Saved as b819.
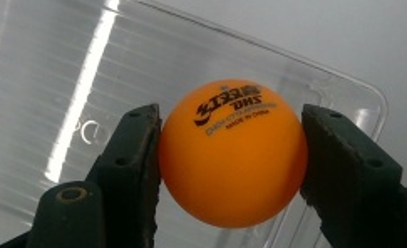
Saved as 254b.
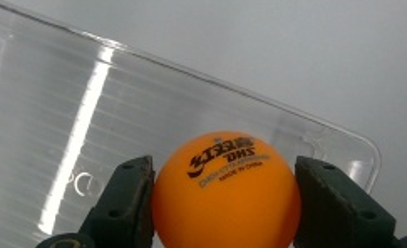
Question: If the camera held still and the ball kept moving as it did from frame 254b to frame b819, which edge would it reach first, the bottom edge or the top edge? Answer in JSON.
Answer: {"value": "the top edge"}

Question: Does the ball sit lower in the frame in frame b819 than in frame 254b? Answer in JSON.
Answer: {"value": "no"}

